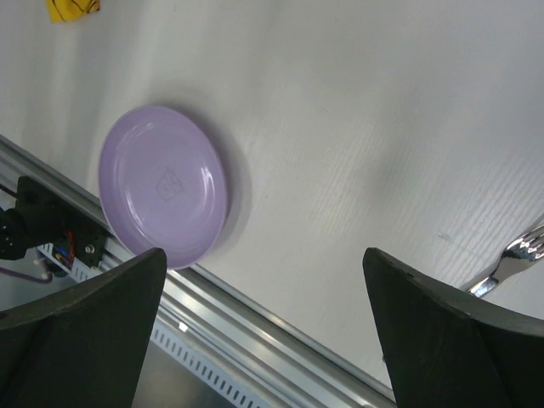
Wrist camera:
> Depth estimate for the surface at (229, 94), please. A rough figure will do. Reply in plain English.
The surface at (229, 94) sits 0.37 m from the camera.
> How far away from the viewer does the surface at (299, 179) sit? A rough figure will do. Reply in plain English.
The range from the camera to the surface at (299, 179) is 0.35 m.
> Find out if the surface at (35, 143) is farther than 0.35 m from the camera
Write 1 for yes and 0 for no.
1
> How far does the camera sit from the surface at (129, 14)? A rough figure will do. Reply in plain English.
Relative to the camera, the surface at (129, 14) sits at a depth of 0.40 m.
